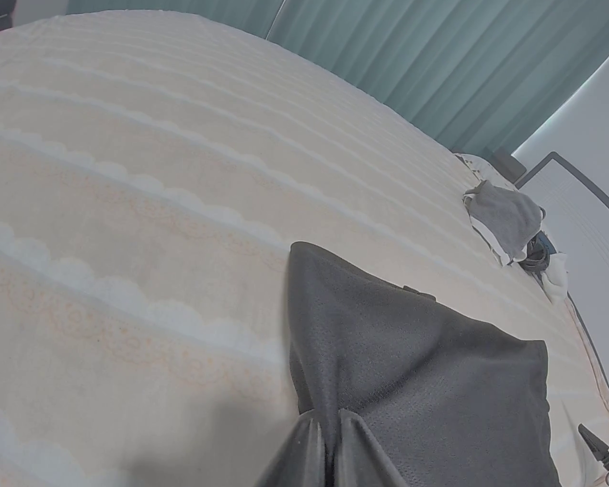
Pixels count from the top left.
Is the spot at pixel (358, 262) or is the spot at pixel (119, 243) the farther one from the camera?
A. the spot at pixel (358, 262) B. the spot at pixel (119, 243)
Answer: A
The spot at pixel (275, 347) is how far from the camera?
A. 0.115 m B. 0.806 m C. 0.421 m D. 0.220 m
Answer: A
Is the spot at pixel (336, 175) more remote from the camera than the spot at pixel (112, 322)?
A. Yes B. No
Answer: A
